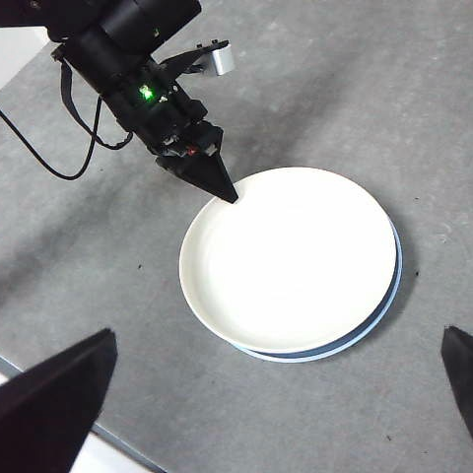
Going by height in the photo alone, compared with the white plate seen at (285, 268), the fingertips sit lower.
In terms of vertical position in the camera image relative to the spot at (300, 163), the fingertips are further down.
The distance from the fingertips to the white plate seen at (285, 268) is 0.319 metres.
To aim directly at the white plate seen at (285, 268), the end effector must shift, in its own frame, down.
